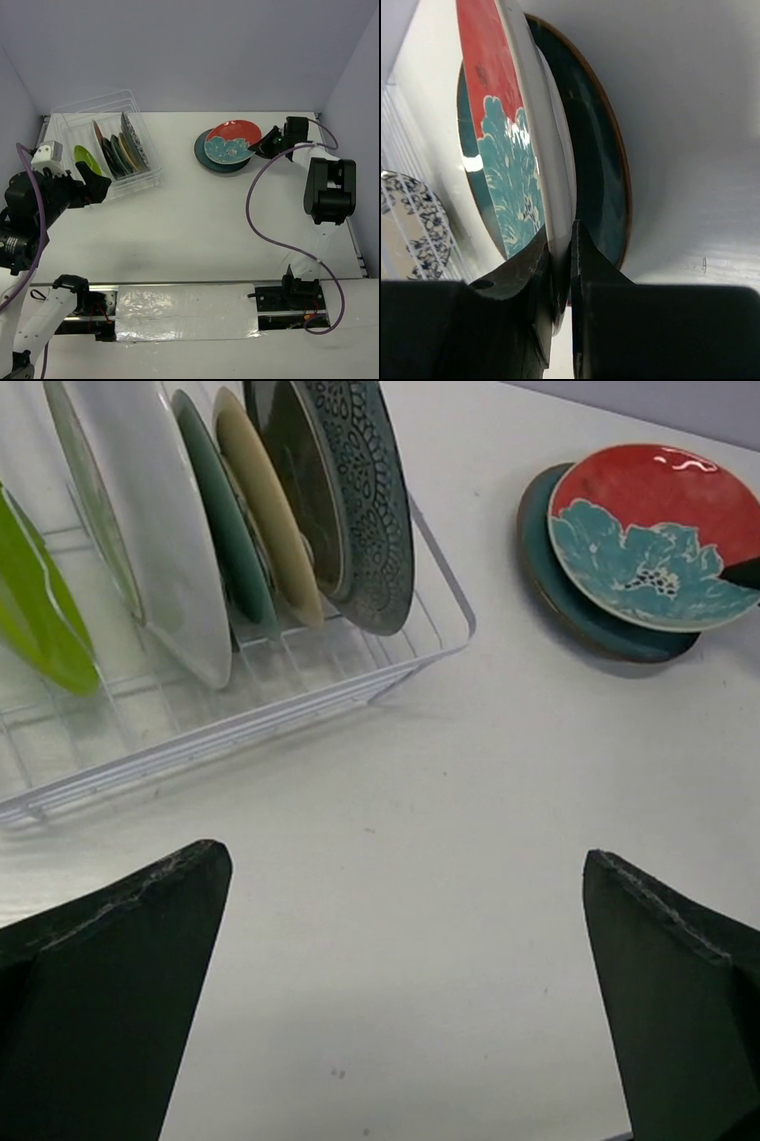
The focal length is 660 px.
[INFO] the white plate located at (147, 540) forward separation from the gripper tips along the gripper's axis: 184 mm
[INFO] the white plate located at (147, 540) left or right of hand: left
